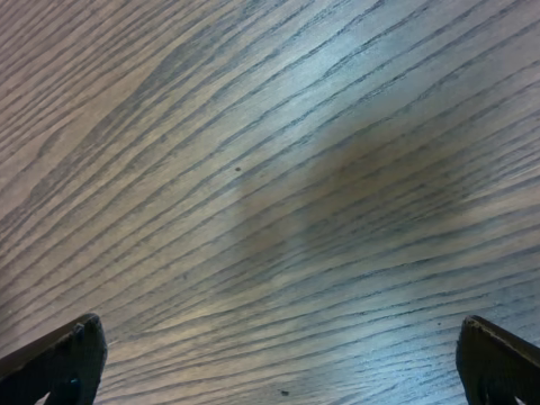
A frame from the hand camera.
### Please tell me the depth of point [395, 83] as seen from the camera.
~149 mm

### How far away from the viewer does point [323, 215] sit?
~168 mm

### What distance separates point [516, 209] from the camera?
~148 mm

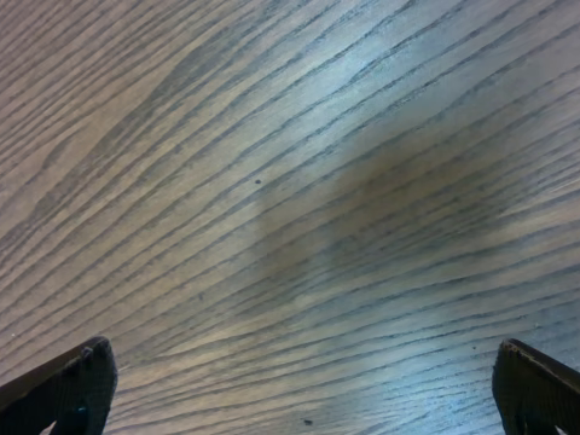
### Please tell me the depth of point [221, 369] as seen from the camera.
~201 mm

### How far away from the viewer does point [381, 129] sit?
~156 mm

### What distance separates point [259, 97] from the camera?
~165 mm

